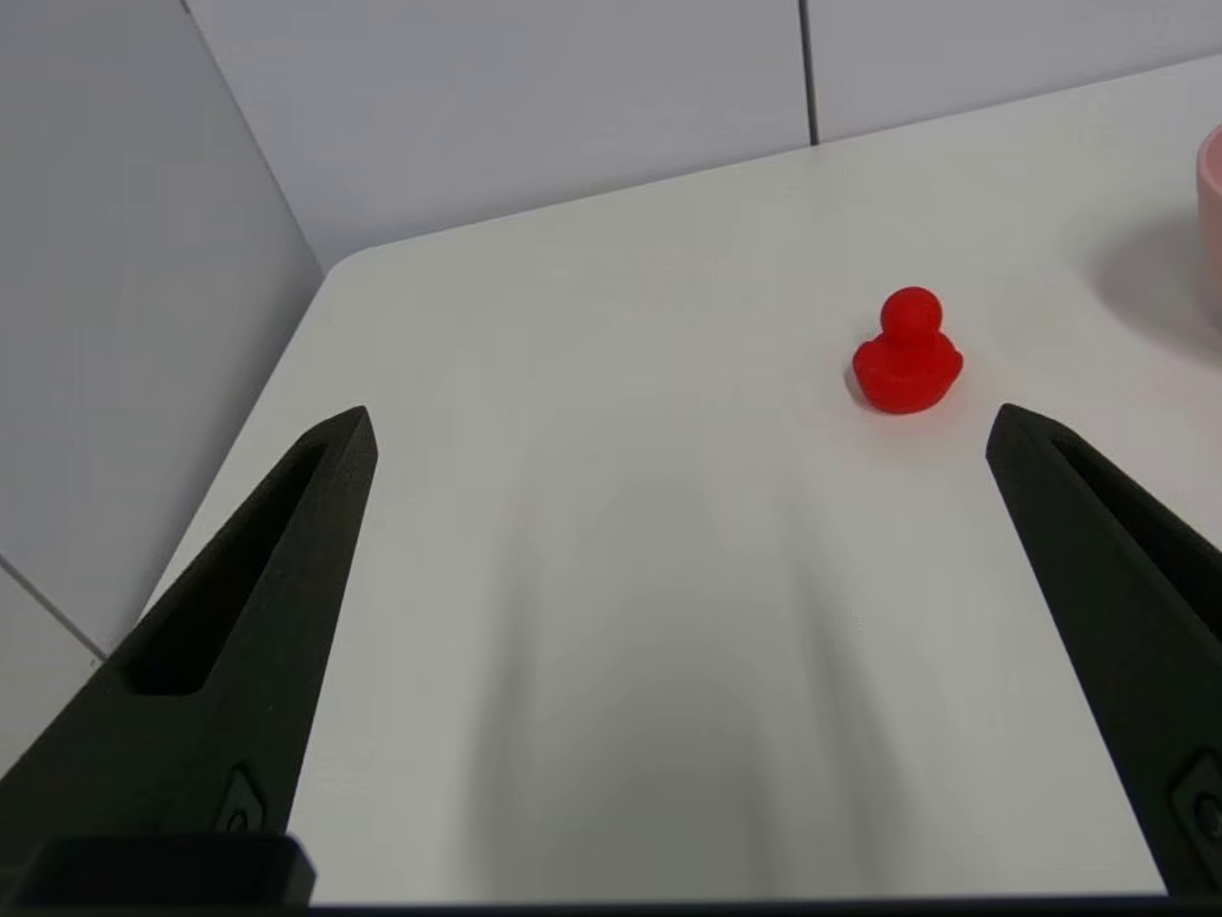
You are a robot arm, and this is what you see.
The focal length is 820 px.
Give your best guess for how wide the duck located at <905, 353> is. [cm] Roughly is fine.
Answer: 4 cm
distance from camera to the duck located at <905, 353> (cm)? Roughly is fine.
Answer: 34 cm
